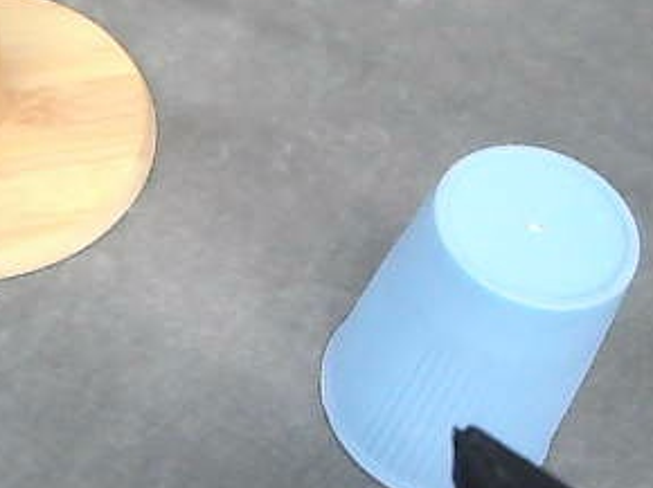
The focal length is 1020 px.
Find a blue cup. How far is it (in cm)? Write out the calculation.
Pixel: (482, 320)
Opposite edges: (377, 272), (585, 376)
Span in the image = √((585 − 377)² + (376 − 272)²) = 233 px
Physical span ≈ 6.7 cm
Depth = focal length × physical span / span in the image = 1020 × 6.7 / 233 = 29.3 cm
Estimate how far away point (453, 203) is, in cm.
28.6
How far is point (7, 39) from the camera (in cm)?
44.0
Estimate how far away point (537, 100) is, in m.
0.461
